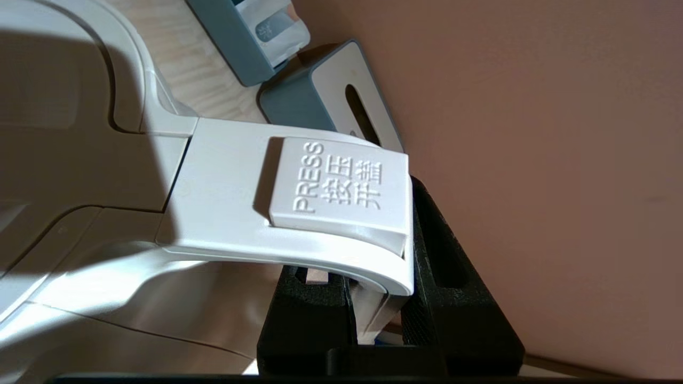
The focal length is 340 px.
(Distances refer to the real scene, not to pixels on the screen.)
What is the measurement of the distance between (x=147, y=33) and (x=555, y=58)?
395mm

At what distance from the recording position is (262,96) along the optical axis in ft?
1.297

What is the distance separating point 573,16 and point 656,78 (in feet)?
0.321

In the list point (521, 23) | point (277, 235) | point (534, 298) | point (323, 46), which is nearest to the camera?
point (277, 235)

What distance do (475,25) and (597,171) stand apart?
22.5 cm

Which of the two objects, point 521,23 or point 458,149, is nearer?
point 521,23

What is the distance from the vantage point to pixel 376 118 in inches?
16.89

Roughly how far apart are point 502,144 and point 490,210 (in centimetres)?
11.8

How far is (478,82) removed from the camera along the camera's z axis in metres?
0.393

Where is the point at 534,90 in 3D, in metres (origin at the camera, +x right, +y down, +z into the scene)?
(0.210, -0.112, 0.373)

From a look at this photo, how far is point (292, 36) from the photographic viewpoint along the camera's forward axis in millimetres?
387

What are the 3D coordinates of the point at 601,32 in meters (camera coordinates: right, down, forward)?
(0.241, -0.148, 0.315)

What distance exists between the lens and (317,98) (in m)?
0.352

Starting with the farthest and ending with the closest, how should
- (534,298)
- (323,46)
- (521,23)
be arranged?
(534,298) > (323,46) > (521,23)

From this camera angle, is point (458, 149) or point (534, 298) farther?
point (534, 298)

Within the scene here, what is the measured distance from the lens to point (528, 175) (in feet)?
1.452

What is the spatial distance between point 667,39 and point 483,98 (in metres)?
0.160

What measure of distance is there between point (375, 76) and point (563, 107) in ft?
0.719

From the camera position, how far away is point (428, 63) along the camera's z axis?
40.4 cm

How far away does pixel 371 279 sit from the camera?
0.079 metres

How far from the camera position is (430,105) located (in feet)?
1.437

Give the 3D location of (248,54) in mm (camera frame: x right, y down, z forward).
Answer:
(-97, -144, 355)
